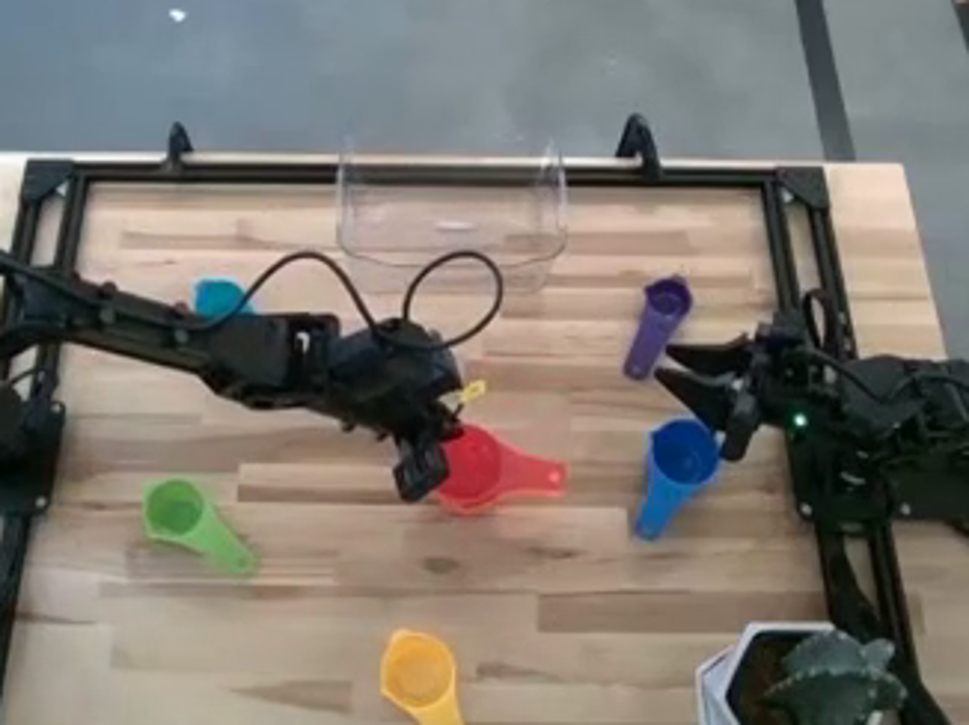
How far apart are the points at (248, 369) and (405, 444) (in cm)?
19.3
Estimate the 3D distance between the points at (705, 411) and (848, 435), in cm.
12.3
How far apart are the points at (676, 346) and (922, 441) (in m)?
0.230
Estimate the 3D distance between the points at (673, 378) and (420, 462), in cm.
25.1
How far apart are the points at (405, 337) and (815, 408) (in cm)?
37.7
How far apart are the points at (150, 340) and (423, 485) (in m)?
0.285
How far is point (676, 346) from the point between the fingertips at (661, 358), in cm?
2.5
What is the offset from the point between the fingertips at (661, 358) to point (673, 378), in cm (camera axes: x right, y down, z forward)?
0.3, 1.9, -3.0
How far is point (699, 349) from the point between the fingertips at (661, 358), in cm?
4.1
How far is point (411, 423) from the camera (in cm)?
90.4
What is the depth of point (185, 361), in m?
0.759
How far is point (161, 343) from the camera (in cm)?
73.6
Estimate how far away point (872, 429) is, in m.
0.792
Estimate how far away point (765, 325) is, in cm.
93.7
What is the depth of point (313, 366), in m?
0.810
